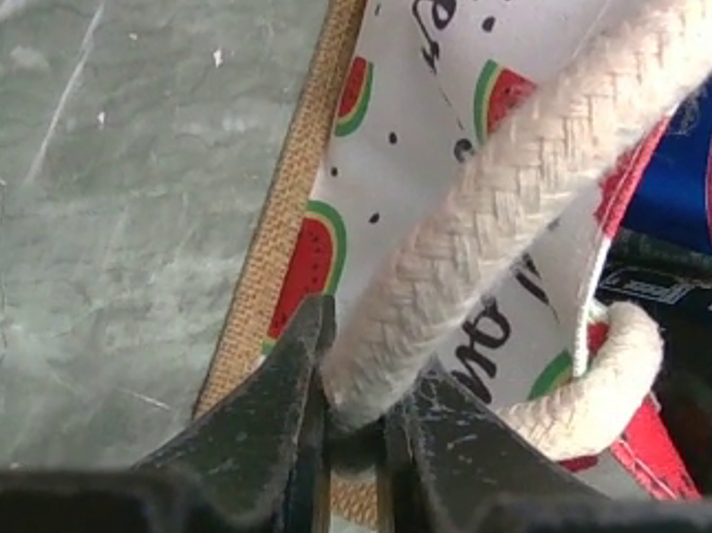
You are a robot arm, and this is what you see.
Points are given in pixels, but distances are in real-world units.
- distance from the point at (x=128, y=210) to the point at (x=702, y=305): 14.3 centimeters
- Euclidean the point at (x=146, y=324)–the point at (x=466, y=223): 17.4 centimeters
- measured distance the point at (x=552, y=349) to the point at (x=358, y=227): 9.8 centimeters
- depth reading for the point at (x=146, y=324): 23.9 centimeters
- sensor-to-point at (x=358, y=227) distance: 23.9 centimeters
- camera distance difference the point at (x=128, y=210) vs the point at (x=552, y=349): 8.0 centimeters
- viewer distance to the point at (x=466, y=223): 8.0 centimeters
